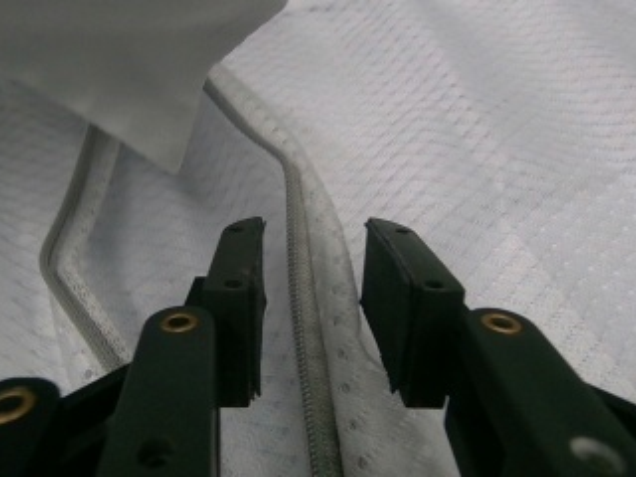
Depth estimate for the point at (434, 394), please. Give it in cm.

8.2 centimeters

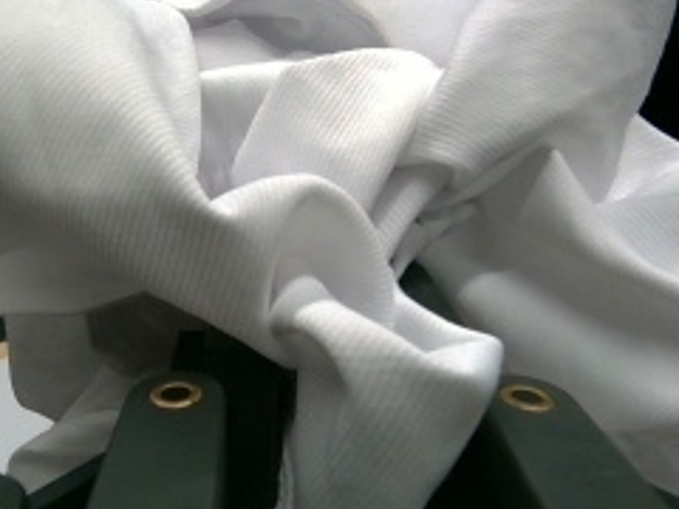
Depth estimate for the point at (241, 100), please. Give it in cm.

9.5 centimeters

